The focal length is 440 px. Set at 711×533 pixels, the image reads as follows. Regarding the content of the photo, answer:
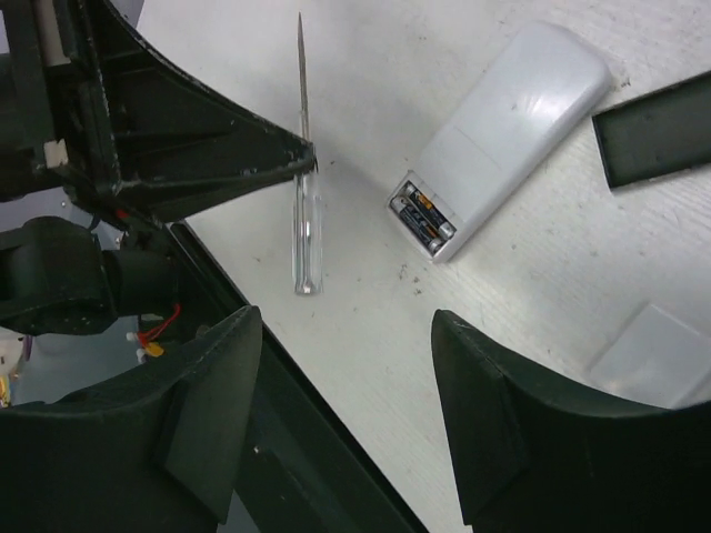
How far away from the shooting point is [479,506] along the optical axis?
9.5cm

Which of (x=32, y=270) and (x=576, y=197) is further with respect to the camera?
(x=32, y=270)

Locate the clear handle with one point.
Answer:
(308, 239)

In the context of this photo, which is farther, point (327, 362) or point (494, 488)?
point (327, 362)

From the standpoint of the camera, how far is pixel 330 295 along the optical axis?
32.0cm

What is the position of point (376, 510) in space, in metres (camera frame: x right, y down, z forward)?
(0.016, 0.169, 0.298)

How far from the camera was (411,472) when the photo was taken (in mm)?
281

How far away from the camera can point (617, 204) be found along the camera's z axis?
0.688ft

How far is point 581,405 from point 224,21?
0.43 meters

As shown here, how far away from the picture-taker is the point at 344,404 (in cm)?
31.3

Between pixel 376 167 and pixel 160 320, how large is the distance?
0.890ft

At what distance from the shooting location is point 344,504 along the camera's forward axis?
314 millimetres

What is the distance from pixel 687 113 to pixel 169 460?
0.768 ft

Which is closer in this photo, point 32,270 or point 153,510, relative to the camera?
point 153,510

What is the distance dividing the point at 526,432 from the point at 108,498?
63mm

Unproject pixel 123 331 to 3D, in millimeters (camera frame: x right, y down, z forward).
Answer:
(-269, 78, 509)

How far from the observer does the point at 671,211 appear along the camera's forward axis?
19.7 centimetres

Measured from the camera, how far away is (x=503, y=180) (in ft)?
0.74

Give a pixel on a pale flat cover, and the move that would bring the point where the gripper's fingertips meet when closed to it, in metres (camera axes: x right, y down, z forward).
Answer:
(656, 356), offset (0.141, 0.023, 0.048)
